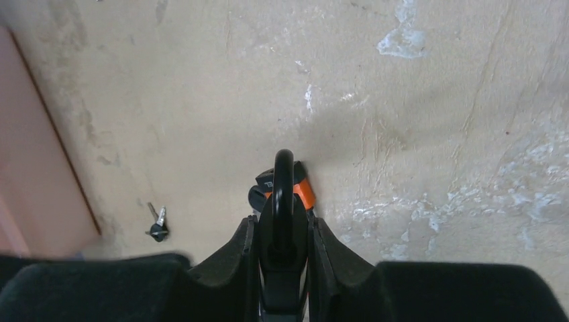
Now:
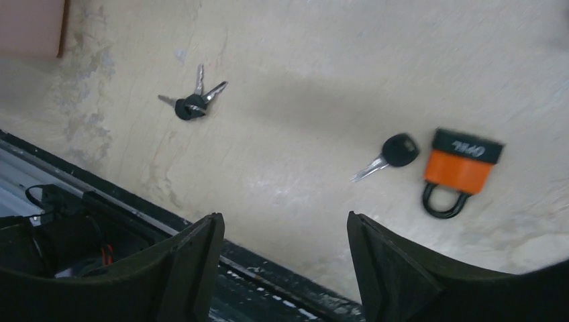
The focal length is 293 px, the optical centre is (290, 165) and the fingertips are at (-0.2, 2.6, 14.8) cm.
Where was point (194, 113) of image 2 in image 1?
[159, 235]
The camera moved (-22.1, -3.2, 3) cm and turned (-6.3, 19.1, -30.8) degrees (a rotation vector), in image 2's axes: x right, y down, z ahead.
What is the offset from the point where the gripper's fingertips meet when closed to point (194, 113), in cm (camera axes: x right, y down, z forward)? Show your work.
Match in image 1: (159, 235)
Lens distortion: small
Without the rotation = (159, 235) rotated by (6.3, -19.1, 30.8) degrees = (6, 91)
Parallax in x = 6 - 194 = -188 px
Pixels from centre = 6 - 290 = -284 px
Depth = (focal length * move right - pixels from centre * move ahead) / parallax = (293 * (-22.1) - (-284) * 3) / (-188) = (-6475.3 - (-852)) / (-188) = -5623.3 / (-188) = 29.9 cm
Right of the camera = (x - centre x) * depth / focal length = (194 - 290) * 29.9 / 293 = -9.8 cm
Down from the camera = (y - centre y) * depth / focal length = (113 - 165) * 29.9 / 293 = -5.3 cm
Offset = (right, down, depth) - fingertips = (-9.8, -5.3, 29.9) - (-0.2, 2.6, 14.8) = (-9.6, -7.9, 15.1) cm
Is that point where the fingertips would close? no
